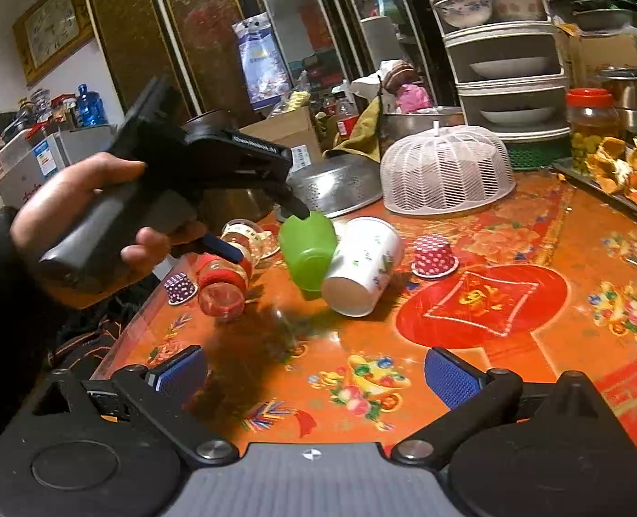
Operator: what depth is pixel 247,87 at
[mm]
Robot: 1092 mm
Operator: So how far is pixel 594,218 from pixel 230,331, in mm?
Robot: 468 mm
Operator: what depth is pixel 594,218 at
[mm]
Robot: 323 mm
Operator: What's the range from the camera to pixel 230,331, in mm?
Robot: 375 mm
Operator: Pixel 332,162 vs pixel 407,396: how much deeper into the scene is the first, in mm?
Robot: 449 mm
